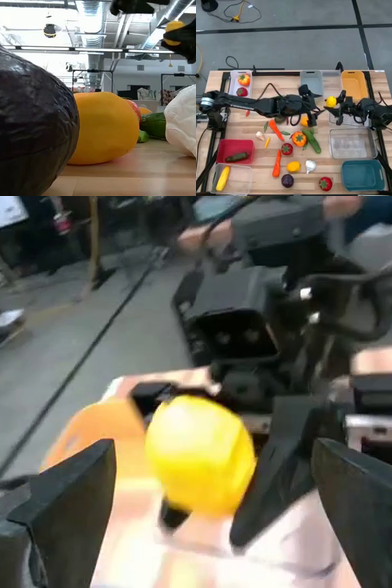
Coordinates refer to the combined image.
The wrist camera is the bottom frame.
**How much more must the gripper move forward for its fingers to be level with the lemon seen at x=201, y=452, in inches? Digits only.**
1.6

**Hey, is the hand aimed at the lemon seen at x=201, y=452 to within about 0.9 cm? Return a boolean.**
False

